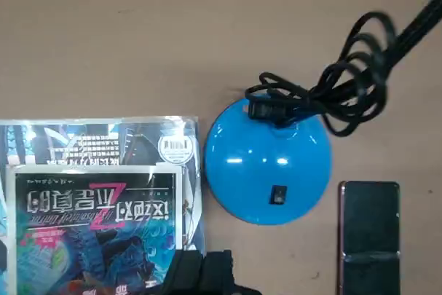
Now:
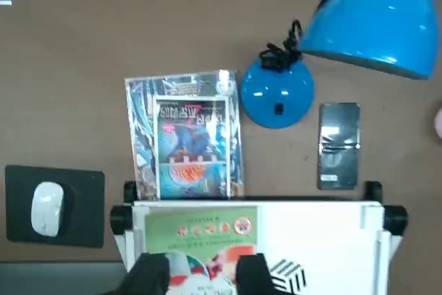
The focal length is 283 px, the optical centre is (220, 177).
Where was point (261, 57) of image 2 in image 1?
[249, 97]
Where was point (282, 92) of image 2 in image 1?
[279, 161]
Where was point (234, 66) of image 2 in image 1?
[191, 112]
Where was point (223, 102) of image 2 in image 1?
[171, 177]
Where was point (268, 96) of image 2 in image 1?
[256, 166]
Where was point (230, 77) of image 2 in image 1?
[186, 130]
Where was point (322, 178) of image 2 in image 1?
out of view
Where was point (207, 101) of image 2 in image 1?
[140, 175]
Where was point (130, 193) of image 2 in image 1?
out of view
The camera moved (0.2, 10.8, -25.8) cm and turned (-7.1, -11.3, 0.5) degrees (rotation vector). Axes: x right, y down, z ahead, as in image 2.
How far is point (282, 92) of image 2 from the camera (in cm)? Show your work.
In image 1: (279, 161)
Lens distortion: small
Without the rotation = (279, 161) rotated by (7.1, 11.3, -0.5) degrees = (342, 122)
Parallax in x = 342 − 282 = 60 px
Pixels from centre = 342 − 220 = 122 px
Depth = (focal length × move right − pixels from centre × move ahead) ÷ parallax = (283 × 0.2 − 122 × (-25.8)) ÷ 60 = (56.6 − (-3147.6)) ÷ 60 = 3204.2 ÷ 60 = 53.4 cm
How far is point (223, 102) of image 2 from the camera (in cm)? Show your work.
In image 1: (171, 177)
Lens distortion: small
Without the rotation = (171, 177) rotated by (7.1, 11.3, -0.5) degrees = (227, 142)
Parallax in y = 142 − 102 = 40 px
Pixels from centre = 142 − 177 = -35 px
Depth = (focal length × move down − pixels from centre × move ahead) ÷ parallax = (283 × 10.8 − (-35) × (-25.8)) ÷ 40 = (3056.4 − 903) ÷ 40 = 2153.4 ÷ 40 = 53.8 cm
